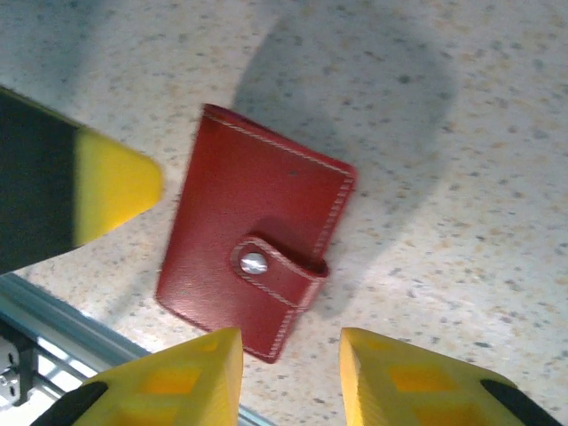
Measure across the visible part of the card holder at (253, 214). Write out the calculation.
Physical size ≈ 6.9 cm
Opposite edges: (175, 214), (324, 258)
Apparent size = √((324 − 175)² + (258 − 214)²) = 155 px
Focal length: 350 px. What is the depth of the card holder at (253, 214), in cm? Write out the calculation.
Distance from the camera = focal length × physical size / apparent size = 350 × 6.9 / 155 = 15.6 cm
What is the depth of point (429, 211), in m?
0.137
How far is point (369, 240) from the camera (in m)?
0.150
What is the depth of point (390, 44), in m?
0.129
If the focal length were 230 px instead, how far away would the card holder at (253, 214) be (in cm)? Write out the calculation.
Distance from the camera = focal length × physical size / apparent size = 230 × 6.9 / 155 = 10.2 cm
